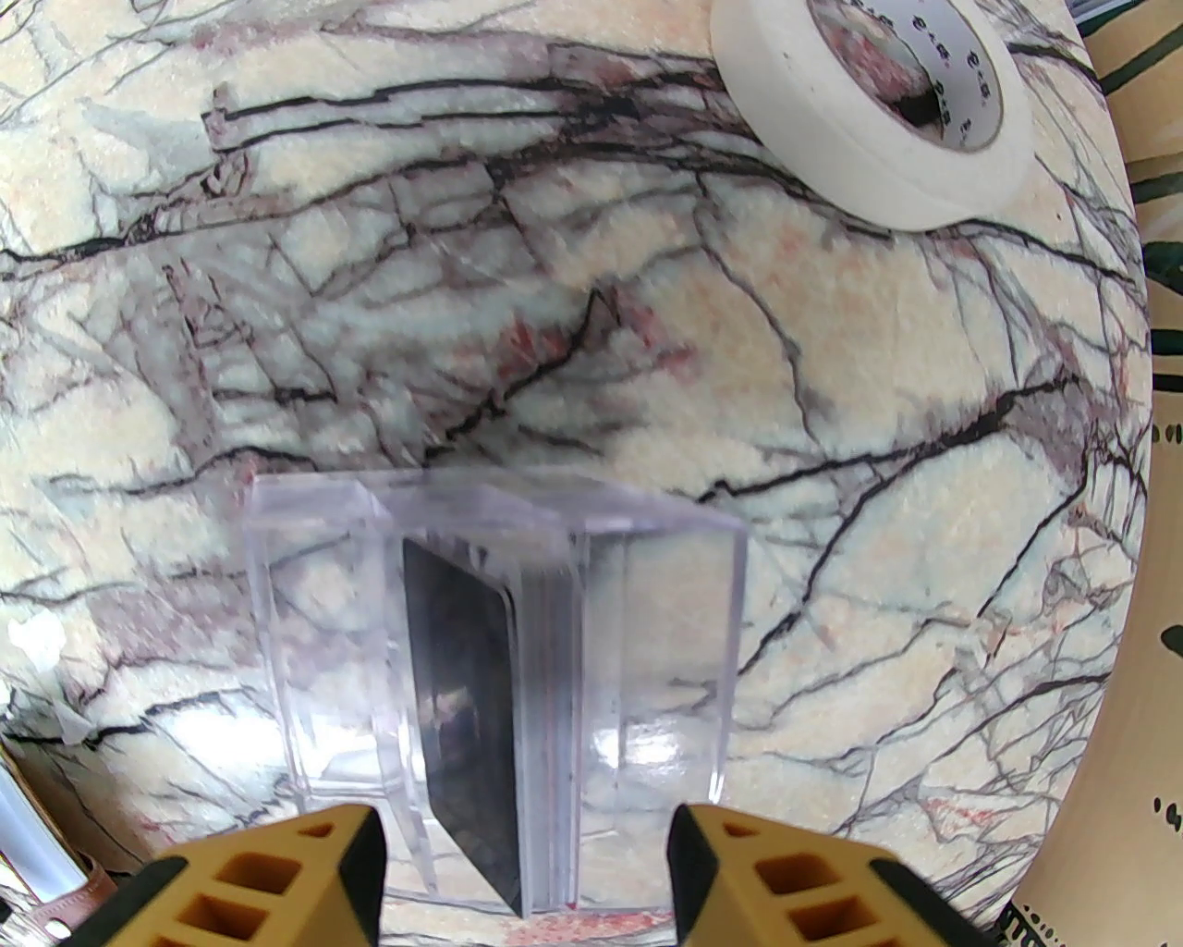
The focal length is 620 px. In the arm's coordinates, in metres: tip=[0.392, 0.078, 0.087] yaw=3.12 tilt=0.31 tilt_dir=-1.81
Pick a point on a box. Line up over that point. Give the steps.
Box: at (548, 609)
Spot straight below the gripper: (538, 724)
Gap right in the image ≈ 0.002 m
Gap up in the image ≈ 0.023 m
Image right, in the arm's axes = (cos(yaw), sin(yaw)) = (cos(3.12), sin(3.12)) = (-1.000, 0.022)
Image up, in the arm's axes = (-sin(yaw), cos(yaw)) = (-0.022, -1.000)
Move = gap right * image right + gap up * image up = 0.002 * (-1.000, 0.022) + 0.023 * (-0.022, -1.000) = (-0.003, -0.023) m
New position = tip + move = (0.392, 0.078) + (-0.003, -0.023) = (0.389, 0.055) m
Distance to move = sqrt((-0.003)^2 + (-0.023)^2) = 0.023 m
Already lined up (within 0.02 m)? 0.023 >= 0.02, so no
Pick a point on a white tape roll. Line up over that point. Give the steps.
White tape roll: at (811, 70)
Spot straight below the gripper: (538, 724)
Gap right in the image ≈ 0.076 m
Gap up in the image ≈ 0.149 m
Image right, in the arm's axes = (cos(yaw), sin(yaw)) = (cos(3.12), sin(3.12)) = (-1.000, 0.022)
Image up, in the arm's axes = (-sin(yaw), cos(yaw)) = (-0.022, -1.000)
Move = gap right * image right + gap up * image up = 0.076 * (-1.000, 0.022) + 0.149 * (-0.022, -1.000) = (-0.079, -0.147) m
New position = tip + move = (0.392, 0.078) + (-0.079, -0.147) = (0.313, -0.069) m
Distance to move = sqrt((-0.079)^2 + (-0.147)^2) = 0.167 m
Already lined up (within 0.02 m)? 0.167 >= 0.02, so no
